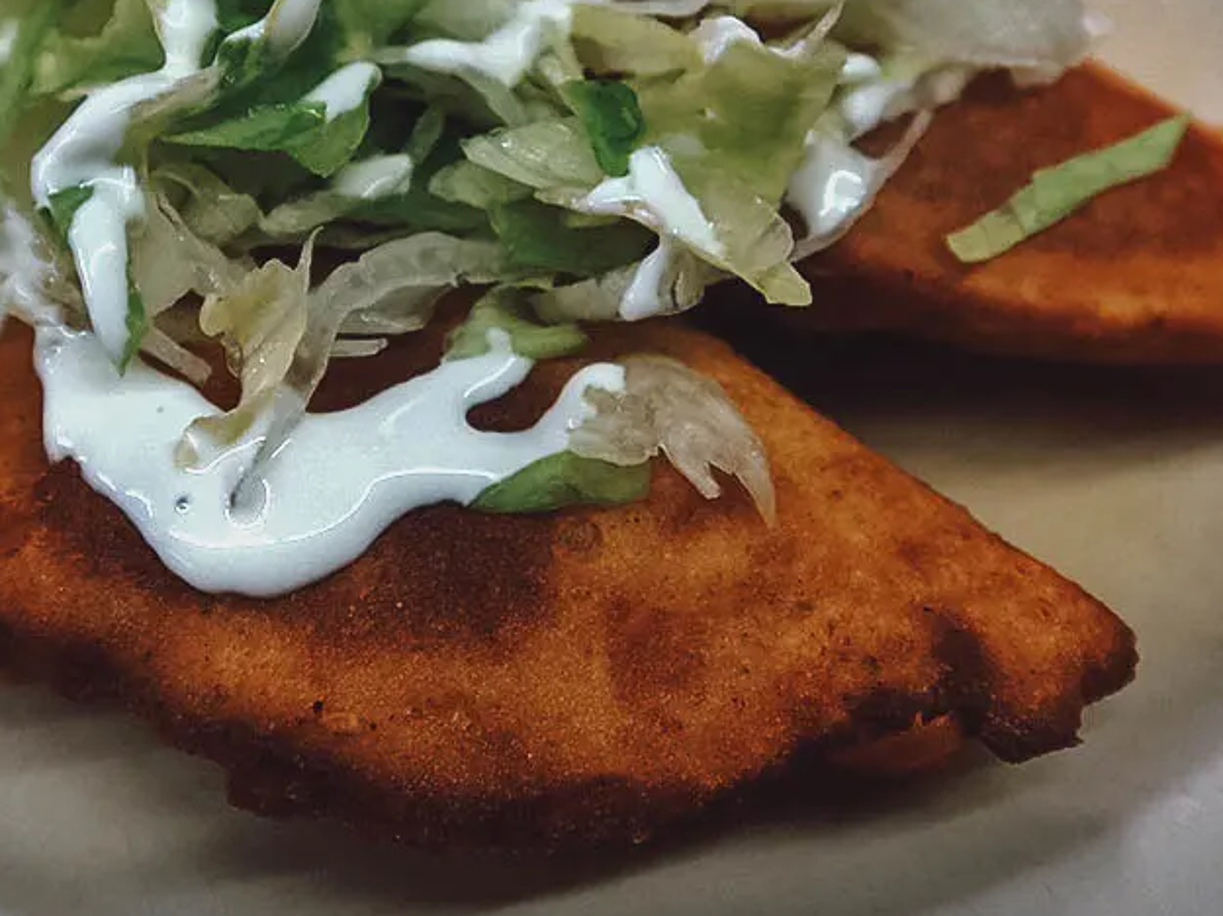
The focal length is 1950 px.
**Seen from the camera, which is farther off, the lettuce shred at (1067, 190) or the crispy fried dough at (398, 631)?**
The lettuce shred

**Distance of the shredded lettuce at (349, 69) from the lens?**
About 18.2 cm

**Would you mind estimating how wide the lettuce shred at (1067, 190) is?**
About 0.5 cm

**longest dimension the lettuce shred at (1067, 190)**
About 2.7 cm

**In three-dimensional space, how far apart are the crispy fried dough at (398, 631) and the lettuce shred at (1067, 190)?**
About 8.2 cm

